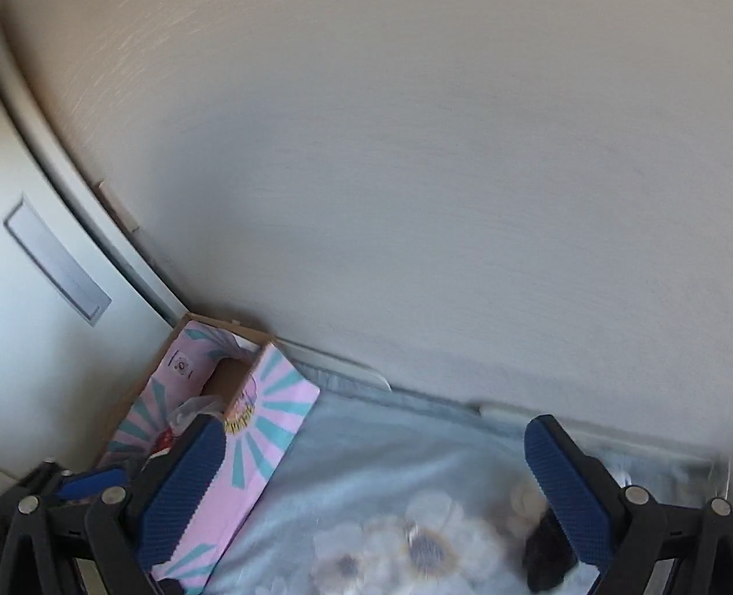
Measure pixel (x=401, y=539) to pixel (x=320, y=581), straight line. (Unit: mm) 94
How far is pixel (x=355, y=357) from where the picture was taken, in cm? 37.2
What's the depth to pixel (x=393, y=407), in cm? 37.4
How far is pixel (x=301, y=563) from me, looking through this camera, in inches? 11.1
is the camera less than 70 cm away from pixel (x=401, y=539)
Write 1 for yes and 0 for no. 1
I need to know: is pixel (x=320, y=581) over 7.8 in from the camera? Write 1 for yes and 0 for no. 1
